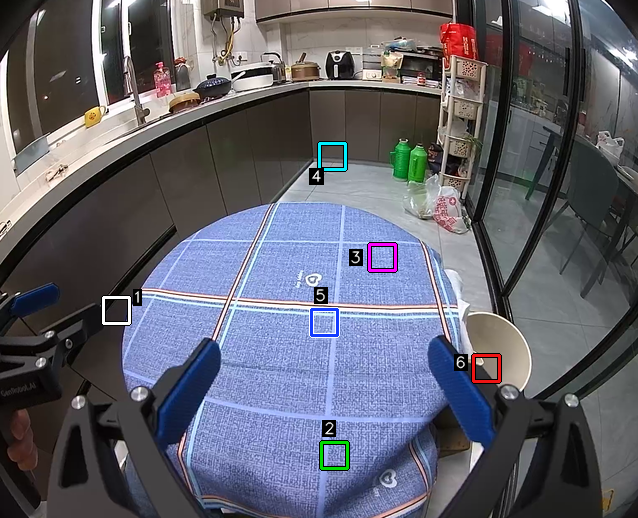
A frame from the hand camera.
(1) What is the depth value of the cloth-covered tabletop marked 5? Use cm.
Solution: 34.8
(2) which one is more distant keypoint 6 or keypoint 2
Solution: keypoint 6
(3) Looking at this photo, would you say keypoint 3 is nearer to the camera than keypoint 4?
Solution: Yes
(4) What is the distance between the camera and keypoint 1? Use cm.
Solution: 65.7
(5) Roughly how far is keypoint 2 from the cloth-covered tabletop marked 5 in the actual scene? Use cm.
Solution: 18.2
